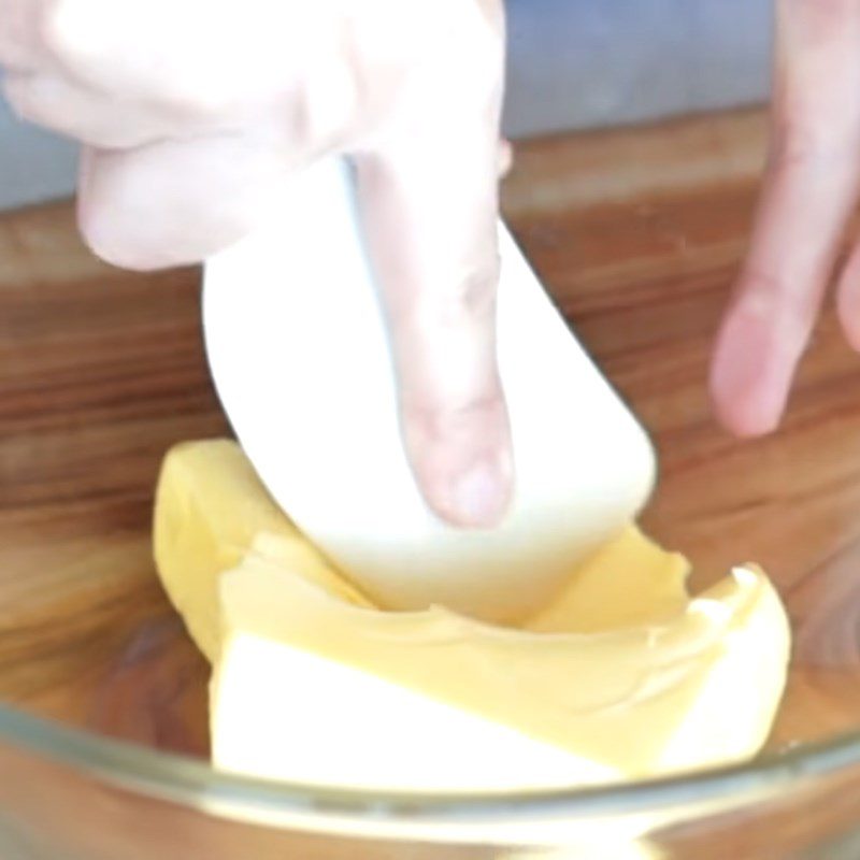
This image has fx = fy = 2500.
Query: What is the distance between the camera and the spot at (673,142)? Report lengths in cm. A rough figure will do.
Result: Roughly 54 cm.
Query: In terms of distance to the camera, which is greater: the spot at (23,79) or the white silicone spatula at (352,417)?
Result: The white silicone spatula at (352,417).
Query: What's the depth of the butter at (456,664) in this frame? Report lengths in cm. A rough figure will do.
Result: Roughly 37 cm.
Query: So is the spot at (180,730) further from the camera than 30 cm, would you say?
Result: Yes.
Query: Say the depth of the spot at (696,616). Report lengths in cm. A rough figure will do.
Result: Roughly 39 cm.
